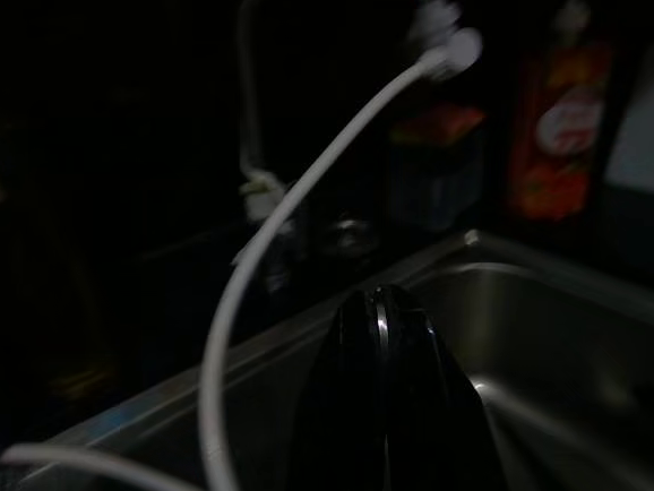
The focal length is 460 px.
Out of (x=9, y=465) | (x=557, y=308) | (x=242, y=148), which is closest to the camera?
(x=9, y=465)

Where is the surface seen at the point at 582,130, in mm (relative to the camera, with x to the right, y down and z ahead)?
(296, -134, 518)

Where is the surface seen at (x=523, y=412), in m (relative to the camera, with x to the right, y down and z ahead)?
(0.245, 0.209, 0.562)

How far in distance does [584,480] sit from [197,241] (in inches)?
19.72

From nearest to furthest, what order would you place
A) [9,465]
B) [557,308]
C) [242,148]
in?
[9,465], [242,148], [557,308]

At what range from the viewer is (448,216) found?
575mm

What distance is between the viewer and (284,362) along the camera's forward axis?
0.44 metres

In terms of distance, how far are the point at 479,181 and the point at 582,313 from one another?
21.5 centimetres

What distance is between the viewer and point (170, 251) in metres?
0.47

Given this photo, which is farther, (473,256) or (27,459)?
(473,256)

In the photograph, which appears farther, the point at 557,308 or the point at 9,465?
the point at 557,308

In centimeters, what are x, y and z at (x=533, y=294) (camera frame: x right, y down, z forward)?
(24.1, 5.8, 52.6)

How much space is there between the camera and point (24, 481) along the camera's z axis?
31.7cm

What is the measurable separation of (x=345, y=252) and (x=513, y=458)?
1.044 feet

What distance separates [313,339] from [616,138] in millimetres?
524

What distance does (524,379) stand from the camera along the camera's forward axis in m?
0.56

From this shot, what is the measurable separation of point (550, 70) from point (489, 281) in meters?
0.25

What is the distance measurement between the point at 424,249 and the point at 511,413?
23.7cm

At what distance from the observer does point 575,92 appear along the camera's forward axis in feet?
1.62

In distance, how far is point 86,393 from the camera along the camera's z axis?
36.5cm

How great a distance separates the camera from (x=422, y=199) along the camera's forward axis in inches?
22.15

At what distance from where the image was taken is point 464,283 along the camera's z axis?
0.56m

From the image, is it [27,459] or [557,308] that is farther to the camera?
[557,308]
